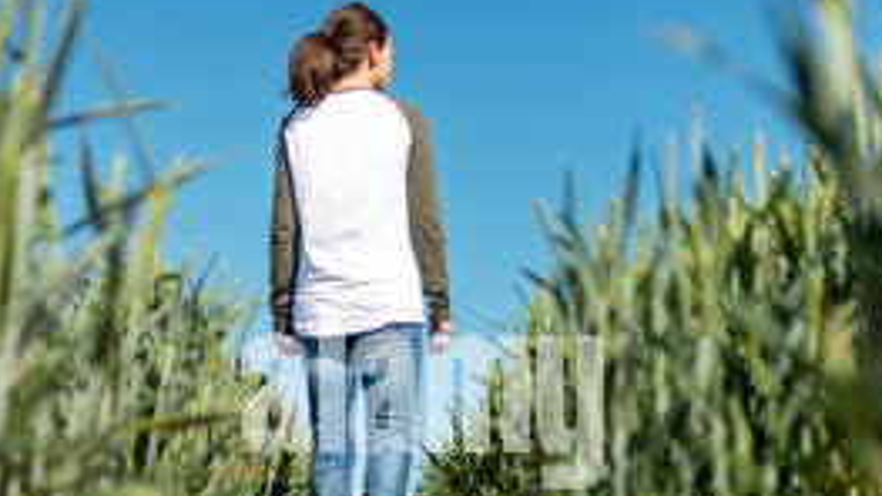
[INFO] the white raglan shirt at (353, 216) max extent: 0.66 meters
